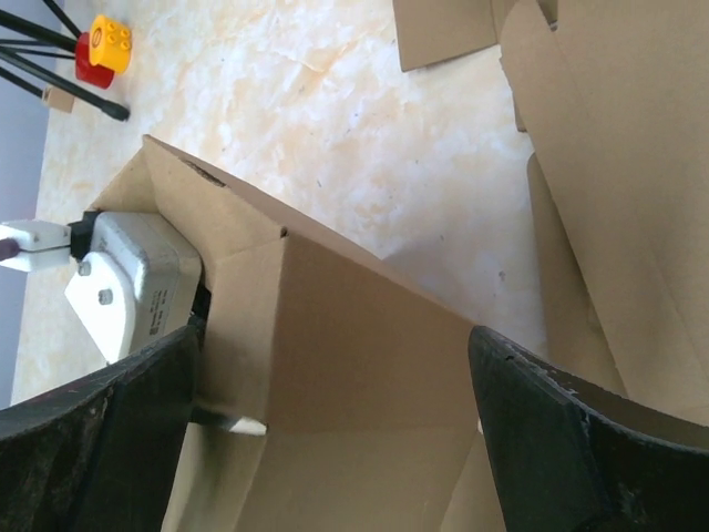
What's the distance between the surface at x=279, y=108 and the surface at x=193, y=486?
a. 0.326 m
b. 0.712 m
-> a
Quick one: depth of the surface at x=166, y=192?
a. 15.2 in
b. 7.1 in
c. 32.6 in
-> b
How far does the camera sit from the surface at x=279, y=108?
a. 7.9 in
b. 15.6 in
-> b
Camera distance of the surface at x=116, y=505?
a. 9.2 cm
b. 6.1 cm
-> a
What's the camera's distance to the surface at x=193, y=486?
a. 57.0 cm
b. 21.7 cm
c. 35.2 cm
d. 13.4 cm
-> d
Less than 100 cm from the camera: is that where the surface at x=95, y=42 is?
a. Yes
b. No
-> a
